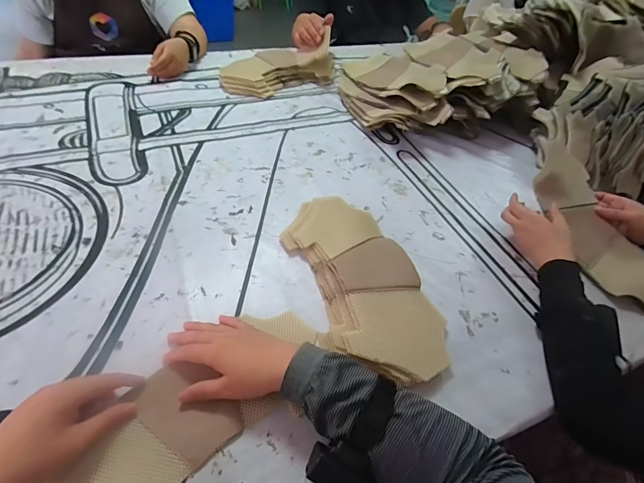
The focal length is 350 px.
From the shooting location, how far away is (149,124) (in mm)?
803

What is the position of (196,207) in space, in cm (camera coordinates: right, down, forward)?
(-22.4, -6.0, 61.9)

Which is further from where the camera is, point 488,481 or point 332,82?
point 332,82

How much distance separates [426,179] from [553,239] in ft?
0.903

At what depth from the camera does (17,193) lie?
1.994ft

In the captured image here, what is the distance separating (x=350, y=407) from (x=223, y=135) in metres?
0.658

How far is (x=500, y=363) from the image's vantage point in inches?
18.82

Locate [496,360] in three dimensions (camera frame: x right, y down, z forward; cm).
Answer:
(24.2, 16.4, 48.1)

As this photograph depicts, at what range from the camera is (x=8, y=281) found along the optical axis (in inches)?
19.22

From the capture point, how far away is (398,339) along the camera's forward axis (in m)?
0.460

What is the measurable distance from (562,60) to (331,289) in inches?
40.66

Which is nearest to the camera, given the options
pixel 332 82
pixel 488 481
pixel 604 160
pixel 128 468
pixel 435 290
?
pixel 488 481

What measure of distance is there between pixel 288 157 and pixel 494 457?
62.1 centimetres

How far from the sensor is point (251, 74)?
0.994m

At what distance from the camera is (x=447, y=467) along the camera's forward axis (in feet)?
1.039

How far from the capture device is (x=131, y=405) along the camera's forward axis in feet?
1.247

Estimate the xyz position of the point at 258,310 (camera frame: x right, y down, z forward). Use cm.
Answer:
(-9.0, 9.8, 49.3)

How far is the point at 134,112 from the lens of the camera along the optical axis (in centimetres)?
83.3

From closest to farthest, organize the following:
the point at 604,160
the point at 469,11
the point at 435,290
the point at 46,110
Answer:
the point at 435,290, the point at 604,160, the point at 46,110, the point at 469,11

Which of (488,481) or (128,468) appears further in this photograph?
(128,468)

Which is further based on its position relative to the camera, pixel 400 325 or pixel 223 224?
pixel 223 224

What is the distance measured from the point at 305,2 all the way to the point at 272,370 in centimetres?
154.8

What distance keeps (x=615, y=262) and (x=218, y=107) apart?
91.4 centimetres
